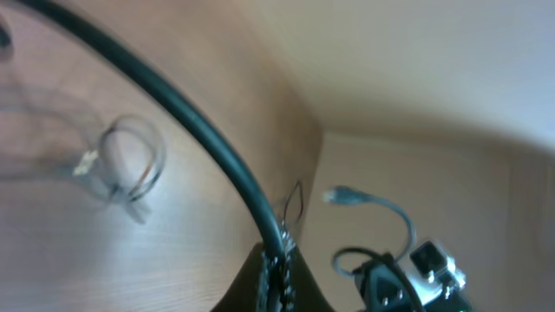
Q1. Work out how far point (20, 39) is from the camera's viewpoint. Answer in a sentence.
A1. The camera is separated from point (20, 39) by 26.9 centimeters.

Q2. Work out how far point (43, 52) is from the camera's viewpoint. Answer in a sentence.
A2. The camera is separated from point (43, 52) by 28.5 centimeters.

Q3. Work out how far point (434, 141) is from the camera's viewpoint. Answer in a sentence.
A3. The camera is separated from point (434, 141) by 101.5 centimeters.

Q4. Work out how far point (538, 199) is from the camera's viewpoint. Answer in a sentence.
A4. The camera is separated from point (538, 199) by 85.5 centimeters.

